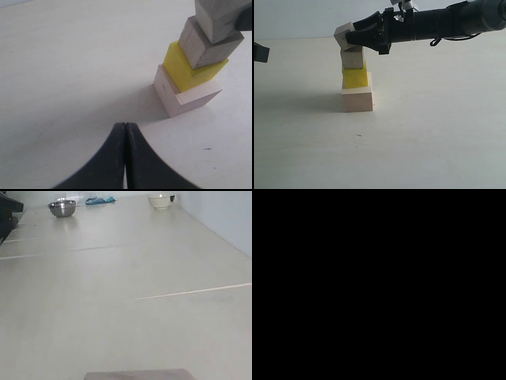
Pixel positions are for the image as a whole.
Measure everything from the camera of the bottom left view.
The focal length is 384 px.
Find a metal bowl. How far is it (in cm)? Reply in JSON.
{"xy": [62, 209], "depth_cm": 166.6}
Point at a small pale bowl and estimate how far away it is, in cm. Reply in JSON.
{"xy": [161, 201], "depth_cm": 159.9}
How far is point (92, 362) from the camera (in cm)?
59.0
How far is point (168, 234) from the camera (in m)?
1.21
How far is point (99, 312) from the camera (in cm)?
74.9
